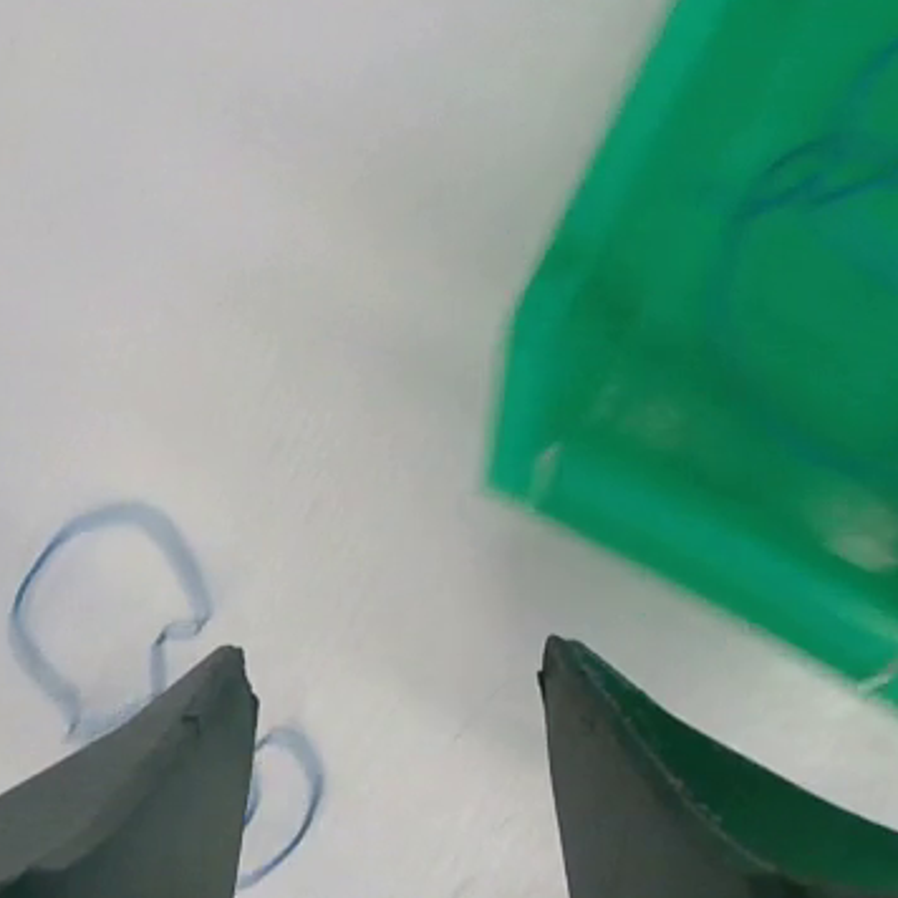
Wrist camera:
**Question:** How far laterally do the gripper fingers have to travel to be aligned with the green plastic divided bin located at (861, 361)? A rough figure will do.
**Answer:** right 12 cm

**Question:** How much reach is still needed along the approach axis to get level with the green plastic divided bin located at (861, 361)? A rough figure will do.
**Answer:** 11 cm

